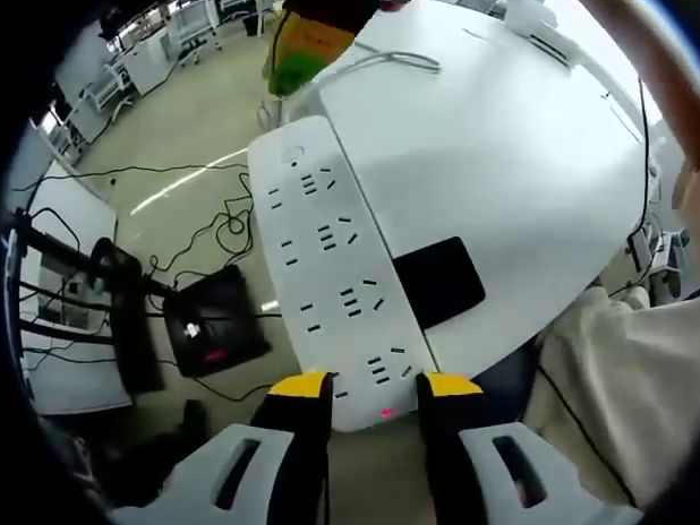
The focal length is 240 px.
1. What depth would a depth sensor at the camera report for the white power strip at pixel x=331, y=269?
Somewhere near 13.9 centimetres.
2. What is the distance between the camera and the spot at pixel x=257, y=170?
Looks like 16.4 centimetres.
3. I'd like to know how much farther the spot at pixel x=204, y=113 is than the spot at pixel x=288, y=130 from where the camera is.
Looks like 106.9 centimetres.
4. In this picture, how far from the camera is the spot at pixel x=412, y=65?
Approximately 23.2 centimetres.
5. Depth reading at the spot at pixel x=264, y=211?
Its depth is about 15.4 centimetres.
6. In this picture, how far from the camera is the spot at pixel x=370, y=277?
Estimated at 13.6 centimetres.
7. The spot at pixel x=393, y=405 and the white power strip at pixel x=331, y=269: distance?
Best guess: 8.8 centimetres.
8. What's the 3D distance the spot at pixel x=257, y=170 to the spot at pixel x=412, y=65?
25.9 centimetres
